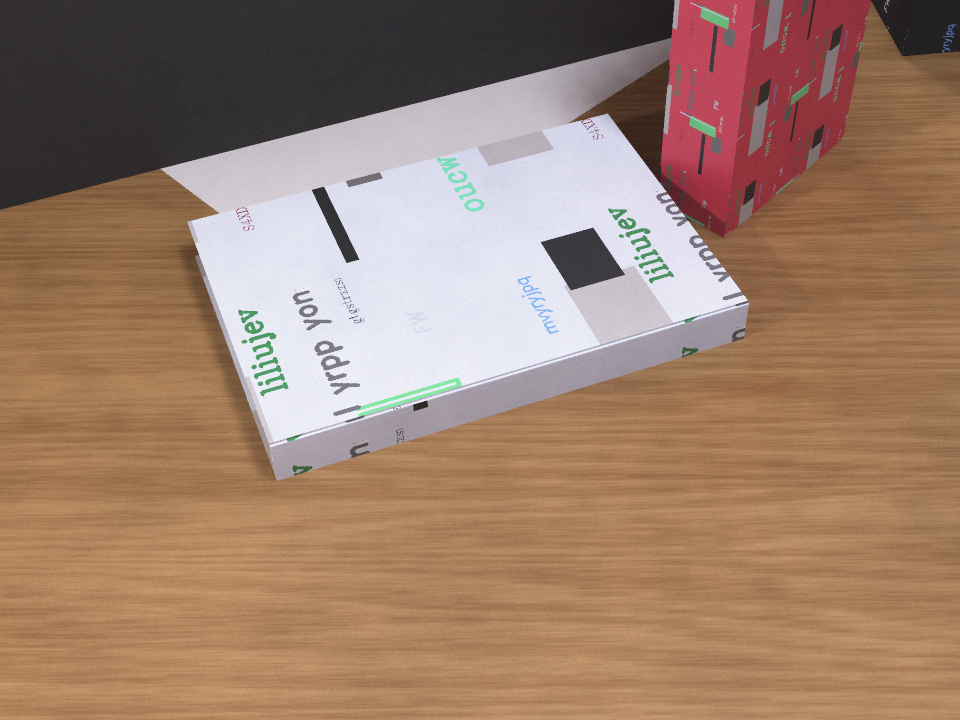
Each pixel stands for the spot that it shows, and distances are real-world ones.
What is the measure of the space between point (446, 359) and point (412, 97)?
189mm

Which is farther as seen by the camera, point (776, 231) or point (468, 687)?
point (776, 231)

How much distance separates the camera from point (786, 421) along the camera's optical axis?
532 mm

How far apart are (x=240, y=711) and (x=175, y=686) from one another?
0.079 feet

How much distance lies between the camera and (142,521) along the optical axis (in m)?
0.507

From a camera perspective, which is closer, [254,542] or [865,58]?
[254,542]

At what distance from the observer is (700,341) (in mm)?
554

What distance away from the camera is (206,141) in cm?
64.5

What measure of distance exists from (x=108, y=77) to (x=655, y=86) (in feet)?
0.835

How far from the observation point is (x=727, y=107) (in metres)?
0.559

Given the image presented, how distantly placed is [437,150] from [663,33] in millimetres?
140

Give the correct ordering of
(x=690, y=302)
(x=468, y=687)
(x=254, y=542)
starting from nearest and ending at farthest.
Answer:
1. (x=468, y=687)
2. (x=254, y=542)
3. (x=690, y=302)

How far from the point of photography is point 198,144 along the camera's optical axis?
0.644 metres

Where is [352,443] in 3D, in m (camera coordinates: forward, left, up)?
(0.519, 0.047, -0.031)

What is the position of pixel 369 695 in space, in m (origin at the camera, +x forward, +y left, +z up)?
(0.456, 0.036, -0.108)

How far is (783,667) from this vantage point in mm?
459

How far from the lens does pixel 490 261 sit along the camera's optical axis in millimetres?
568
